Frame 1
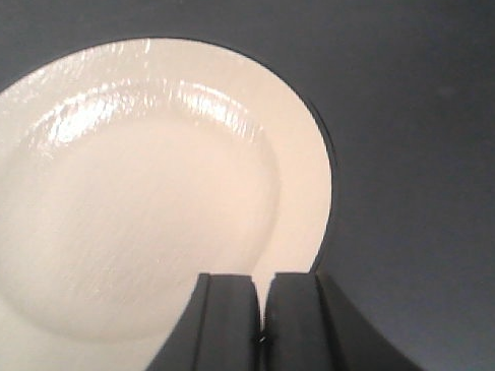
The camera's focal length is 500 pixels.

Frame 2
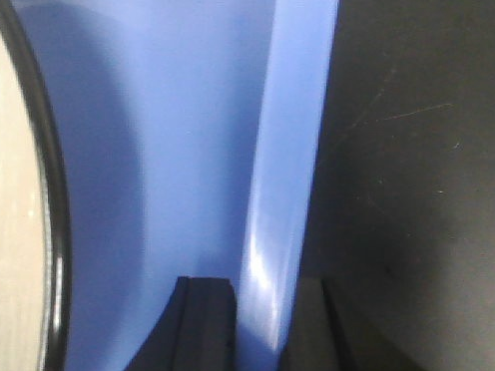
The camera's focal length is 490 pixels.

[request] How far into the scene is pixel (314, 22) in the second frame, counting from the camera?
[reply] Somewhere near 4.3in.
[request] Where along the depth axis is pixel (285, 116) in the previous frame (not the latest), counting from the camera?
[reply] Approximately 11.8in.
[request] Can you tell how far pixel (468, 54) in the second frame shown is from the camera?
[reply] Somewhere near 10.7in.
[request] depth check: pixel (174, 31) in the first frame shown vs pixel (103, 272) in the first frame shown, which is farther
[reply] The more distant is pixel (174, 31) in the first frame shown.
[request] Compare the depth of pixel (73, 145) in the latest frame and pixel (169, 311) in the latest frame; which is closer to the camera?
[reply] Pixel (169, 311) in the latest frame is closer.
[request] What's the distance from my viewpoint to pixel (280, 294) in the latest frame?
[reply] That's 3.8in.
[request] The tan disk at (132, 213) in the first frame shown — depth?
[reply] Maybe 11.5in.
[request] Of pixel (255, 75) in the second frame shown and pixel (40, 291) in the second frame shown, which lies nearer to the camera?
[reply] The closer one is pixel (40, 291) in the second frame shown.
